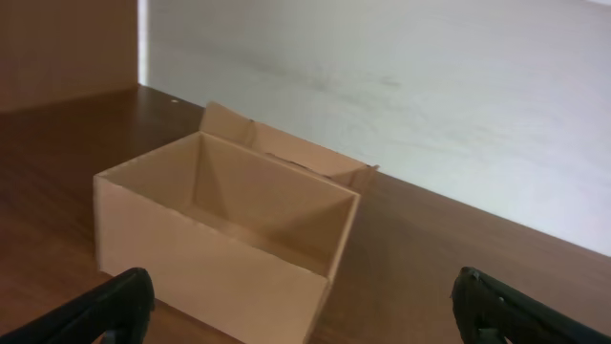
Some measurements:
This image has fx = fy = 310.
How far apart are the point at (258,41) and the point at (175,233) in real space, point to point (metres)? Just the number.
0.486

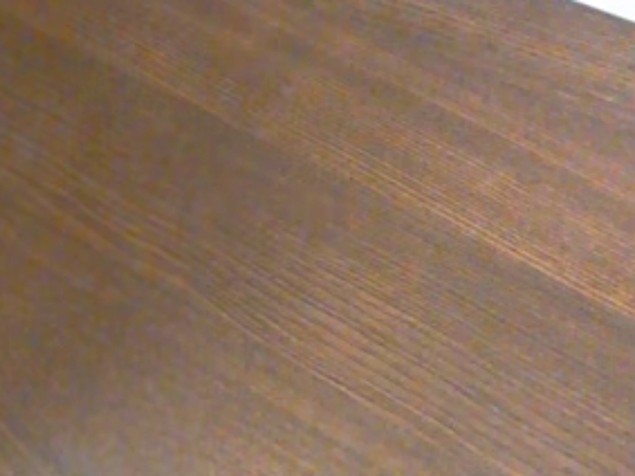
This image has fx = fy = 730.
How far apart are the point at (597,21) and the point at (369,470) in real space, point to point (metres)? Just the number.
0.278

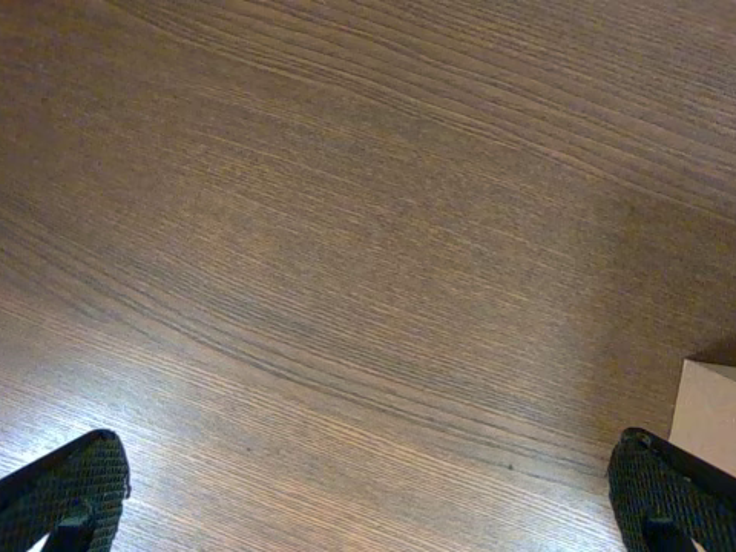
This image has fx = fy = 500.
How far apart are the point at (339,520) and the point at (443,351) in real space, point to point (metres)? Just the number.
0.119

